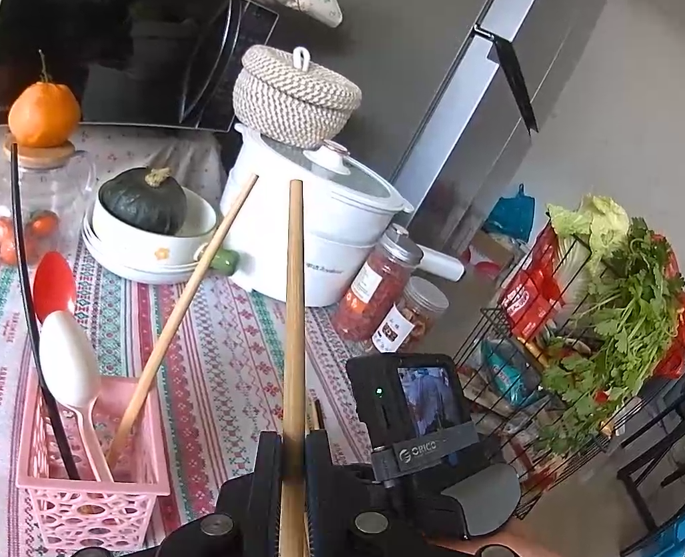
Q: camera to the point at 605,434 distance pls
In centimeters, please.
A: The depth is 48.0 cm.
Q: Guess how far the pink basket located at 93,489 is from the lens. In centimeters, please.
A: That's 14.5 cm.
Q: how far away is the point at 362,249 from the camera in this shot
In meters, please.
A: Roughly 0.528 m from the viewpoint.
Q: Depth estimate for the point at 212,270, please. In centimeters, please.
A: 53.8 cm from the camera.
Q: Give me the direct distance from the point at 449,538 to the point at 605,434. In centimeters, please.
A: Around 45.3 cm.
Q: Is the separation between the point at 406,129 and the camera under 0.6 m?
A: no
